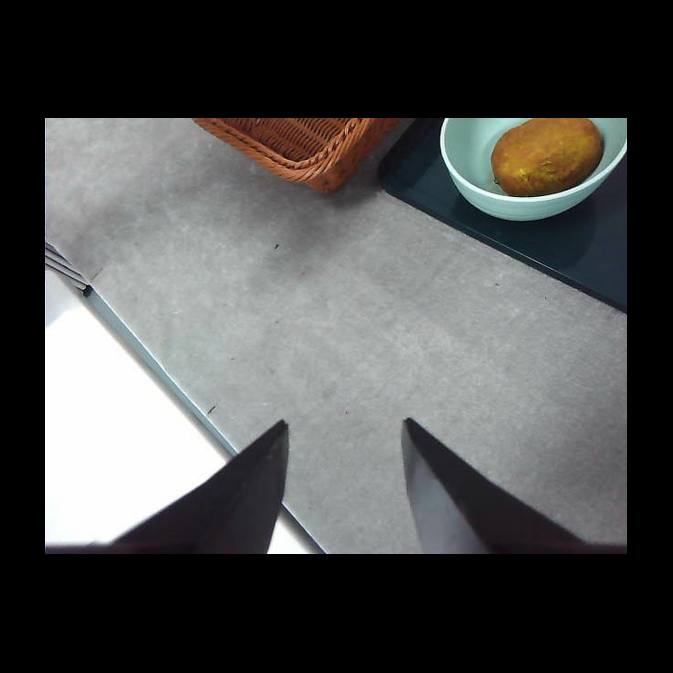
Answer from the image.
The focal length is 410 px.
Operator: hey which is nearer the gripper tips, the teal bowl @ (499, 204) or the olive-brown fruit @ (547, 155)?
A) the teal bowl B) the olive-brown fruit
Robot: A)
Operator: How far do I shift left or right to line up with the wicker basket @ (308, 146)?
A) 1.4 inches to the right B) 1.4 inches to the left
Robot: B)
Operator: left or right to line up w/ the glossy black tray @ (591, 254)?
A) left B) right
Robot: B)
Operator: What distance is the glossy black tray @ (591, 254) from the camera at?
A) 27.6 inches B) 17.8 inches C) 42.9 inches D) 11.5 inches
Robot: D)
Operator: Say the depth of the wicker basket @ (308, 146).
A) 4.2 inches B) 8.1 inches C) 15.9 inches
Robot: C)
